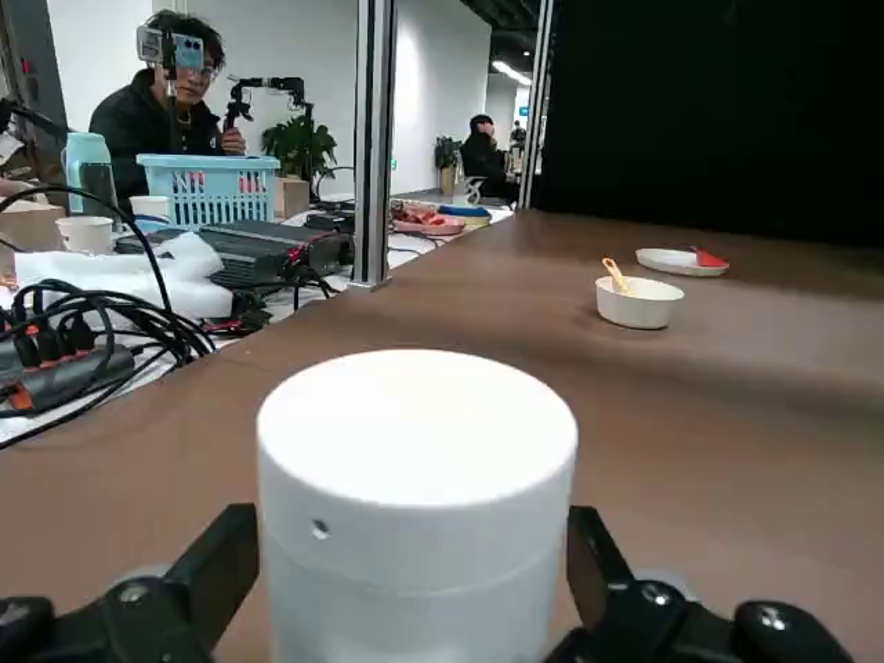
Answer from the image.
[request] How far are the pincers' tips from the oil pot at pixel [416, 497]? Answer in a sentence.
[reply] The gap between the jaw tips and the oil pot at pixel [416, 497] is about 8.2 centimeters.
